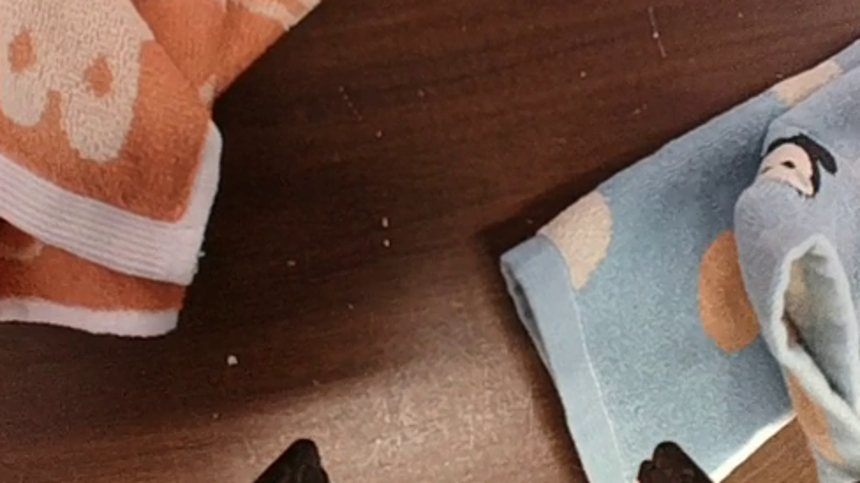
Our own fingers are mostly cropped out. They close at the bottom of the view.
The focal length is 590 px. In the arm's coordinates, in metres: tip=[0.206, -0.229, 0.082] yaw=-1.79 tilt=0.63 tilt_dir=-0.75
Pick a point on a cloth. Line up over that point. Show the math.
Cloth: pixel (793, 304)
Where the gripper would land: (396, 376)
Offset right in the image ≈ 0.076 m
Offset up in the image ≈ 0.025 m
Image right, in the arm's axes = (cos(yaw), sin(yaw)) = (cos(-1.79), sin(-1.79)) = (-0.217, -0.976)
Image up, in the arm's axes = (-sin(yaw), cos(yaw)) = (0.976, -0.217)
Move = offset right * image right + offset up * image up = 0.076 * (-0.217, -0.976) + 0.025 * (0.976, -0.217) = (0.008, -0.080) m
New position = tip + move = (0.206, -0.229) + (0.008, -0.080) = (0.214, -0.309) m
Length of the move = sqrt(0.008^2 + (-0.080)^2) = 0.080 m
Lined up already (within 0.02 m)? 0.080 >= 0.02, so no
